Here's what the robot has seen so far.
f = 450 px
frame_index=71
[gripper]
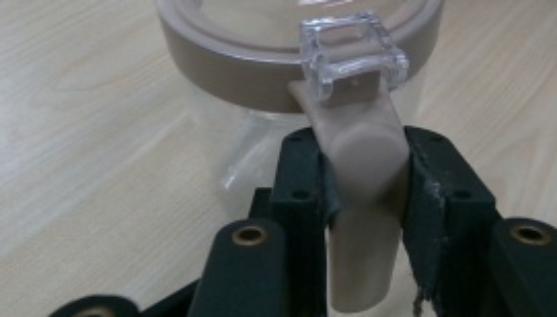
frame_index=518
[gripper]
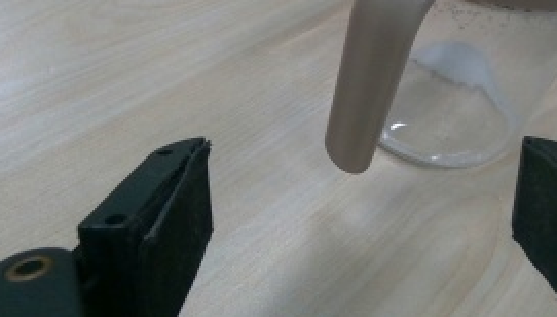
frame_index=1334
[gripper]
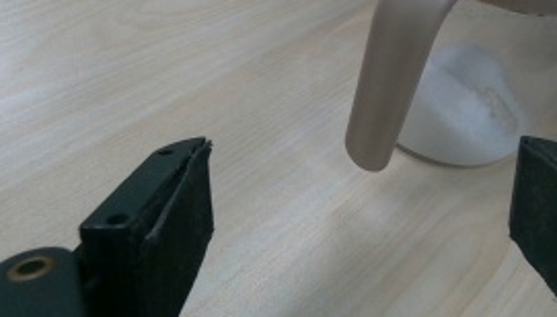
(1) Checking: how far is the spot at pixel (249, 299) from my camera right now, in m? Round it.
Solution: about 0.15 metres
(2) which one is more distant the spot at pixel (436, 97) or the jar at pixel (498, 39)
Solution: the spot at pixel (436, 97)
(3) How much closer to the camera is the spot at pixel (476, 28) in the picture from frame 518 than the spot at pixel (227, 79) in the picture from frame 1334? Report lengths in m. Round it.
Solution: 0.09 metres
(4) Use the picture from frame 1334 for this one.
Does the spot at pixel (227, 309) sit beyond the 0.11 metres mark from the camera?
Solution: yes
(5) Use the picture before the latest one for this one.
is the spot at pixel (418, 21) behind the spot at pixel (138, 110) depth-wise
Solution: no
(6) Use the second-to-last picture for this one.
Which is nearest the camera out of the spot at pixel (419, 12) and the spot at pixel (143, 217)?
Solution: the spot at pixel (143, 217)
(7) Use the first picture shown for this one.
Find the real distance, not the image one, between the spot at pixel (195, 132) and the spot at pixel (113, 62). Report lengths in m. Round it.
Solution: about 0.07 metres
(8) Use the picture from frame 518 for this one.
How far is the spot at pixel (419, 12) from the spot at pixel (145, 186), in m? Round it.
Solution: about 0.07 metres
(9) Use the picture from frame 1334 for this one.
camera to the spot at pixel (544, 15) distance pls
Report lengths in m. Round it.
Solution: about 0.12 metres
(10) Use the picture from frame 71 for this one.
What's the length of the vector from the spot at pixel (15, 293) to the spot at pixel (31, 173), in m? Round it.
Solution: about 0.05 metres
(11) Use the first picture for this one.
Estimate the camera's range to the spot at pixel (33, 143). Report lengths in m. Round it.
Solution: about 0.21 metres
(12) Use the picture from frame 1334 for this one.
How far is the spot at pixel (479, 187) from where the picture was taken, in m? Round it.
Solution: about 0.17 metres
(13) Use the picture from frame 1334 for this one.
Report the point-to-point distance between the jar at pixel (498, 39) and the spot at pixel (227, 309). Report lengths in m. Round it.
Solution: about 0.12 metres
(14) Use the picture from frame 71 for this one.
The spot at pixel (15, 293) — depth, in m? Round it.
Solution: about 0.17 metres
